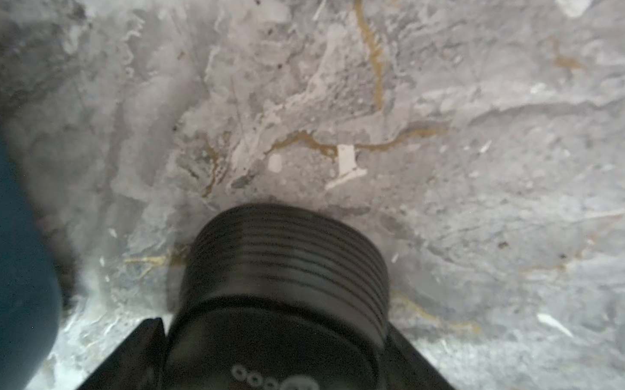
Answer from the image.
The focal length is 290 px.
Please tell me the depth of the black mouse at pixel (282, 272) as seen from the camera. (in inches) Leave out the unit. 2.7
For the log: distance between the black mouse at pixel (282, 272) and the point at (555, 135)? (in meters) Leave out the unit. 0.078
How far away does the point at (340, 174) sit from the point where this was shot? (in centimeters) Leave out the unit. 8.6
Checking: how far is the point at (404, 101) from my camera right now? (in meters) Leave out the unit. 0.079
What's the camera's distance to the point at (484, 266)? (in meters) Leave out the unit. 0.099
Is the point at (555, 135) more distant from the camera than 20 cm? nope
